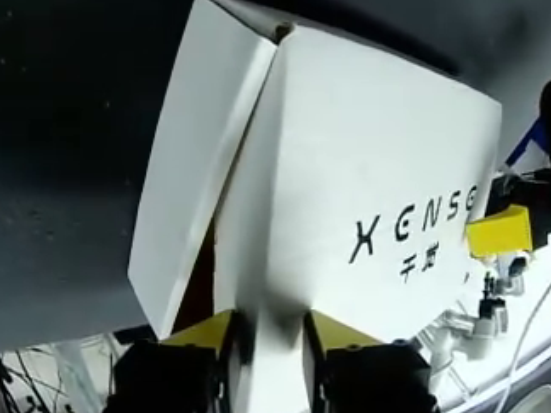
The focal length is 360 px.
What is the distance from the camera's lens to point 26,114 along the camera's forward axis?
0.09 meters

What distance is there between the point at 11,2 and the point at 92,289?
0.15 metres

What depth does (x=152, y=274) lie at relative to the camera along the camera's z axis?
0.14 metres

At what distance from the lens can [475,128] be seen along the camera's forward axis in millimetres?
165

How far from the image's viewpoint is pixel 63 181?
113mm

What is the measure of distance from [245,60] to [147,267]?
102 millimetres

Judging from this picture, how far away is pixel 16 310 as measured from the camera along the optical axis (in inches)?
5.74

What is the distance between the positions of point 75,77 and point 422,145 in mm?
122

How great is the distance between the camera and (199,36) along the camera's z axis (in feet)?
0.30

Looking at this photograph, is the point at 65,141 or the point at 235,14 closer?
the point at 235,14

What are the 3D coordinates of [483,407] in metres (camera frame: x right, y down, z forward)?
(2.918, 2.896, 3.871)

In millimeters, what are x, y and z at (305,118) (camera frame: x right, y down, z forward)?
(7, -21, 84)

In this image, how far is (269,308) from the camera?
3.84 inches

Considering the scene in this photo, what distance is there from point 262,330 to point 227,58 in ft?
0.24

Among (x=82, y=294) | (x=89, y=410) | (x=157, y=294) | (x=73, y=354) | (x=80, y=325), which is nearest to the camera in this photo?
(x=157, y=294)

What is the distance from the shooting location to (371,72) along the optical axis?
0.313 ft

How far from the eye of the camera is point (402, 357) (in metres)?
0.08

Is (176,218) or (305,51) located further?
(176,218)

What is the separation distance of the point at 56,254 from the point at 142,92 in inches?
3.32

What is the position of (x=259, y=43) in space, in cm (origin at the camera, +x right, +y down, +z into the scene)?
(-0.4, -3.5, 7.2)

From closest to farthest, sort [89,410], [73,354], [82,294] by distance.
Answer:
[82,294] < [89,410] < [73,354]

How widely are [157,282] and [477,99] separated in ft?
0.57

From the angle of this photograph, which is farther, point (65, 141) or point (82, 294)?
point (82, 294)
